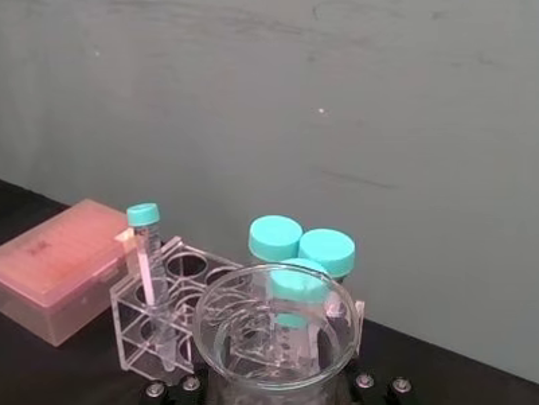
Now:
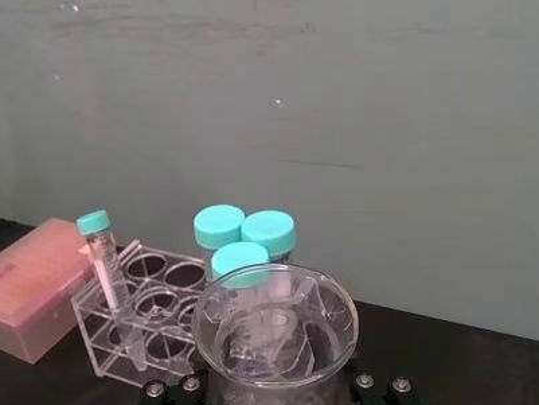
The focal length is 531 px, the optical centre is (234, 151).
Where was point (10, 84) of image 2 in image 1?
[48, 54]
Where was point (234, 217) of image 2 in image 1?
[292, 231]
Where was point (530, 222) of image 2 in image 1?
out of view
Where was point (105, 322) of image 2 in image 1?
[138, 315]
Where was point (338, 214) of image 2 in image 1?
[364, 233]
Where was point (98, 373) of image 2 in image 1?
[124, 366]
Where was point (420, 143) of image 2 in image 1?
[462, 174]
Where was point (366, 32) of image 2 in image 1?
[425, 55]
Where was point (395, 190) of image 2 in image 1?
[428, 217]
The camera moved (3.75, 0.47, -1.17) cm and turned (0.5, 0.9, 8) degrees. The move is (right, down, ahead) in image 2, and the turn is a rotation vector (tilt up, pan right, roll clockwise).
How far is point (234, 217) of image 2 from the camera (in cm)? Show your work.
Match in image 1: (292, 231)
Lens distortion: small
Without the rotation = (292, 231) rotated by (-0.5, -0.9, -8) degrees = (295, 227)
Disparity in x = 295 - 234 = 61 px
Pixels from centre = 295 - 234 = 61 px
Depth = (focal length * move right - pixels from centre * move ahead) / disparity = (531 * 3.75 - 61 * (-1.17)) / 61 = (1991.25 - (-71.37)) / 61 = 2062.62 / 61 = 33.8 cm
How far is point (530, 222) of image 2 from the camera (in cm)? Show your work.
Match in image 1: out of view, so can't triangulate
Depth ~ 63.2 cm
